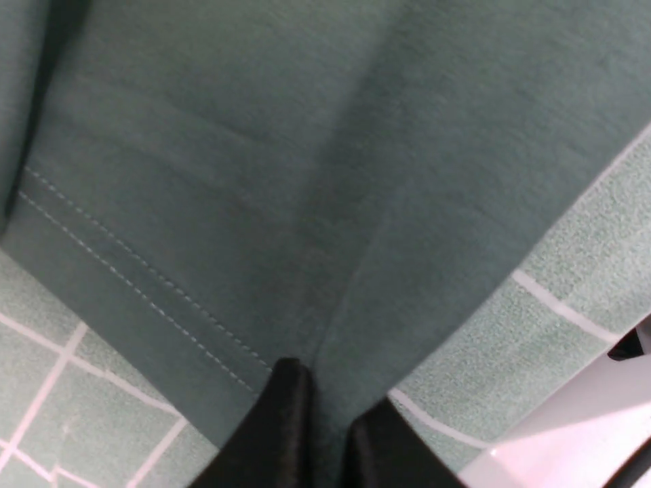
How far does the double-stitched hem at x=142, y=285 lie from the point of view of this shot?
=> about 152 mm
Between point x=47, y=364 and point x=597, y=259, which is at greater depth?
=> point x=47, y=364
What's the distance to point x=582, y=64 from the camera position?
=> about 104 mm
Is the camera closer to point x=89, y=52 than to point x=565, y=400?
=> yes
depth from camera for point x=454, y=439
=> about 178 mm
